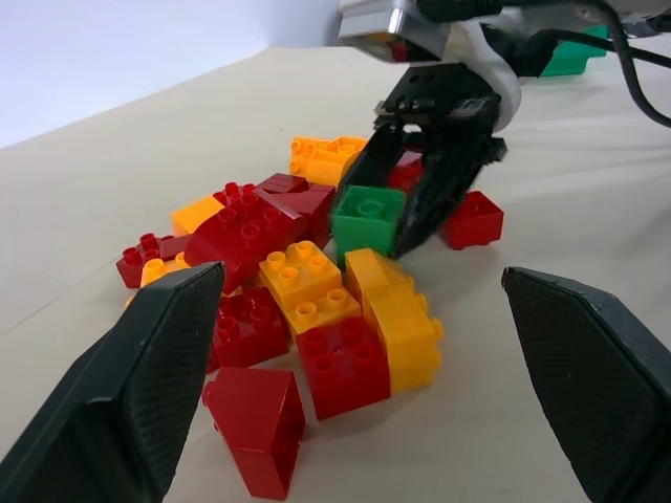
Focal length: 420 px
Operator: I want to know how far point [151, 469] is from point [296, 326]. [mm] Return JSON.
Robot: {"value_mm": 115}
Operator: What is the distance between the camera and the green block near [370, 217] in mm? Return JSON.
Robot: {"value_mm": 204}
